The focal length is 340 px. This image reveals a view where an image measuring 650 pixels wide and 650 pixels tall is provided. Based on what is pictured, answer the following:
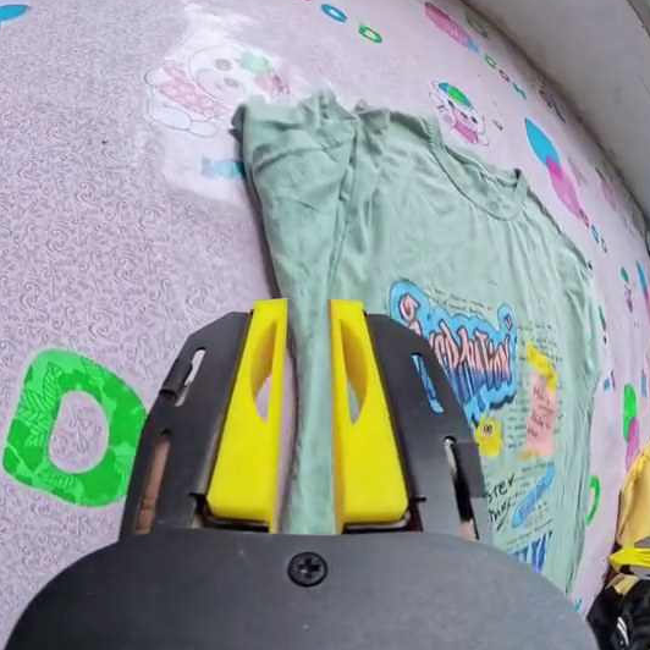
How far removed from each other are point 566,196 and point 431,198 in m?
0.496

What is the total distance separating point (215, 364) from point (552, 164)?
84.2cm

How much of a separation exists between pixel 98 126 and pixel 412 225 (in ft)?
1.008

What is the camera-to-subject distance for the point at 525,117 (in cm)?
61.5

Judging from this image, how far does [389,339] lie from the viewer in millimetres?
104

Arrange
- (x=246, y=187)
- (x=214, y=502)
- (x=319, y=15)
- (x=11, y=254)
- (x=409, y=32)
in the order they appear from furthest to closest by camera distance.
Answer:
(x=409, y=32) > (x=319, y=15) > (x=246, y=187) > (x=11, y=254) > (x=214, y=502)

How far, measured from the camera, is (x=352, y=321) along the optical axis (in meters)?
0.111

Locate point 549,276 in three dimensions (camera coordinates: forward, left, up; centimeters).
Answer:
(48.2, -35.7, 7.2)

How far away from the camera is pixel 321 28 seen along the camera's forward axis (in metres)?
0.357

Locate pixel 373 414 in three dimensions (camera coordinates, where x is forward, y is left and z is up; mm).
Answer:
(82, -12, -22)

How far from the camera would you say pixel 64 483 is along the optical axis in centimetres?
16.5

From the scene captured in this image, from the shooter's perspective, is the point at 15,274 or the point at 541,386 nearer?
the point at 15,274

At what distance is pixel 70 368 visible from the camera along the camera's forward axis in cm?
18.0

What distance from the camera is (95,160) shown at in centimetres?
20.4

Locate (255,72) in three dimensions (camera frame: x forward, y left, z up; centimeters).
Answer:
(28.9, 6.6, 25.6)

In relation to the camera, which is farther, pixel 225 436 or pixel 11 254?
pixel 11 254

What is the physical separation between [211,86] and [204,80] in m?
0.010

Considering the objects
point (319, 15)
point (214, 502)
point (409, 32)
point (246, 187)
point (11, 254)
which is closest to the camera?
point (214, 502)

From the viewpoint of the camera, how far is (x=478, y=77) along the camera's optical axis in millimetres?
546

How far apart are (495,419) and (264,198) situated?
0.330 m

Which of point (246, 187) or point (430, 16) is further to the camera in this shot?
point (430, 16)

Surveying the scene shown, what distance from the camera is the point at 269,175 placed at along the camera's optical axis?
0.867ft

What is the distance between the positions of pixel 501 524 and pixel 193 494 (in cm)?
41.9
